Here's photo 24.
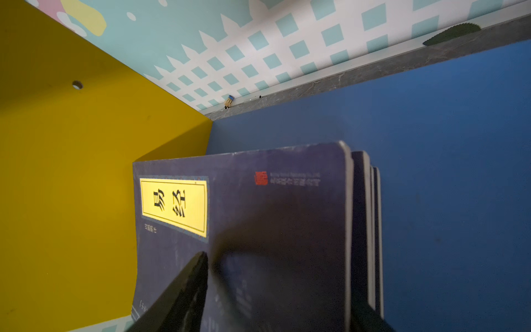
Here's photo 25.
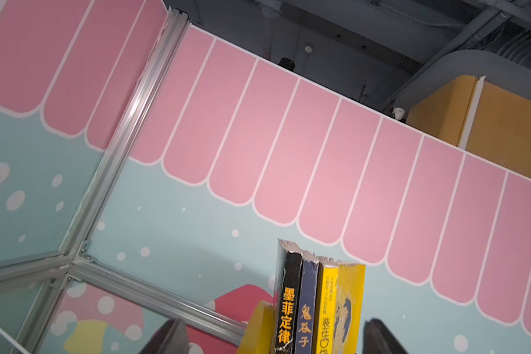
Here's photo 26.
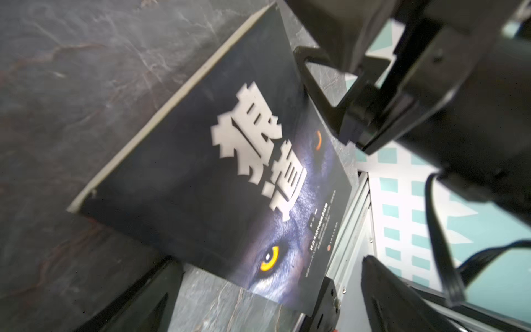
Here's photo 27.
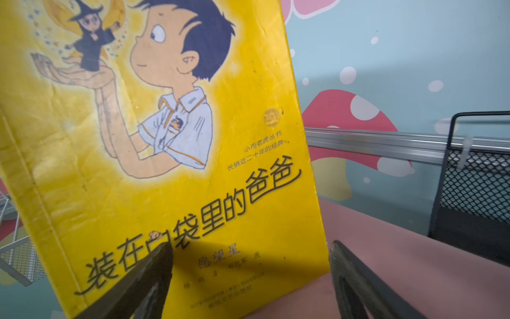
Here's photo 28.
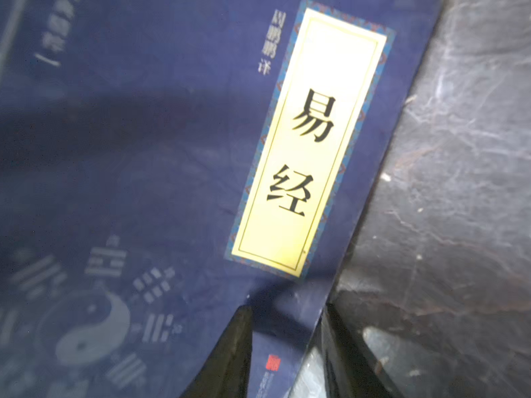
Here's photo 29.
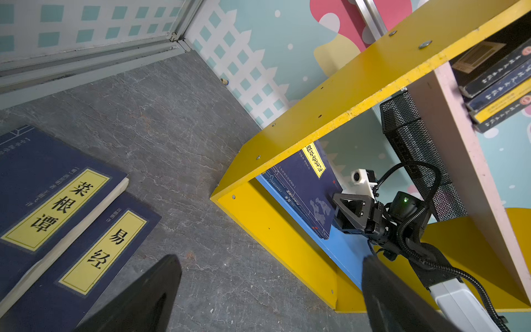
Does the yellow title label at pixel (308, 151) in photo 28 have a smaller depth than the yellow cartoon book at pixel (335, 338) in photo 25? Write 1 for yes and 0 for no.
1
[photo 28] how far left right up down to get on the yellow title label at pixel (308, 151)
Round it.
Right: 0.01m / up: 0.06m.
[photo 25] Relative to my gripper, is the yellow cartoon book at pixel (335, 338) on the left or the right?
Right.
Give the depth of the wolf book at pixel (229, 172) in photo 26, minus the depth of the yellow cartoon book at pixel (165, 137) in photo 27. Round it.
0.02m.
